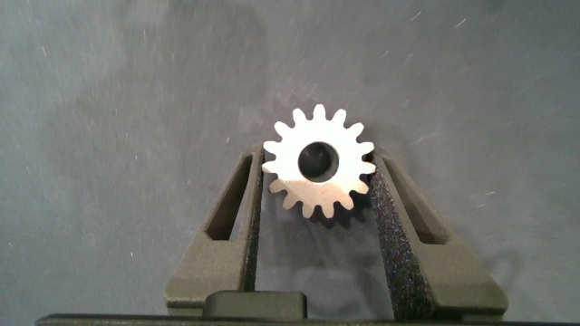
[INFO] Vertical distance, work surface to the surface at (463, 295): 7.8 centimeters
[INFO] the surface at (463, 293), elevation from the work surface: 7.8 centimeters
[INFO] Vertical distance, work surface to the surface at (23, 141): 0.0 centimeters
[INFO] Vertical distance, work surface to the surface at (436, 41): 0.0 centimeters
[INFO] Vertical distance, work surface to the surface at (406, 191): 4.5 centimeters
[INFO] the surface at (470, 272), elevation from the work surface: 7.4 centimeters
